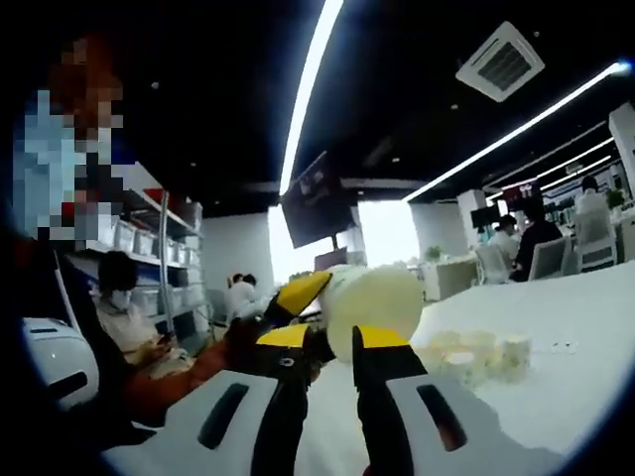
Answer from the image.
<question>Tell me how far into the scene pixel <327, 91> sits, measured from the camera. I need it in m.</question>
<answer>around 2.00 meters</answer>
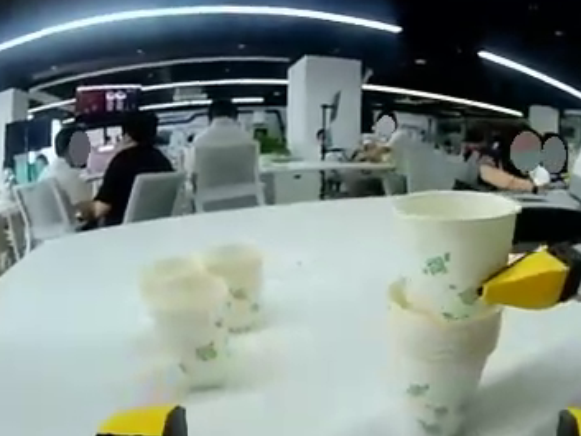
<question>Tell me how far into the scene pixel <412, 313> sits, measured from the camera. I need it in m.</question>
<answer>around 0.16 meters</answer>
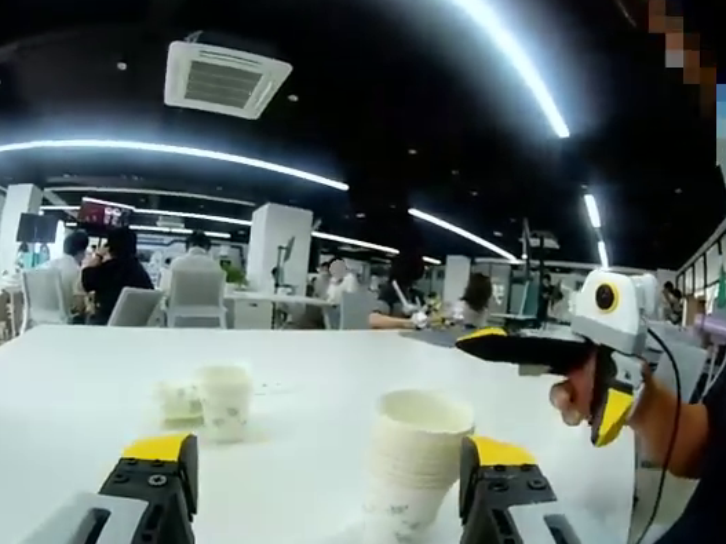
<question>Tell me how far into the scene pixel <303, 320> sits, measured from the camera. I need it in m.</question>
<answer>around 4.02 meters</answer>
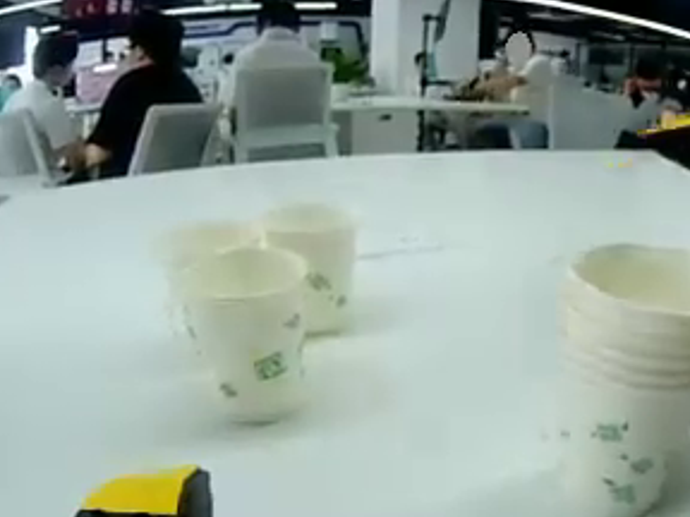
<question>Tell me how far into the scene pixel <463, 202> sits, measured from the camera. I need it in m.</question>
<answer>around 0.72 meters</answer>
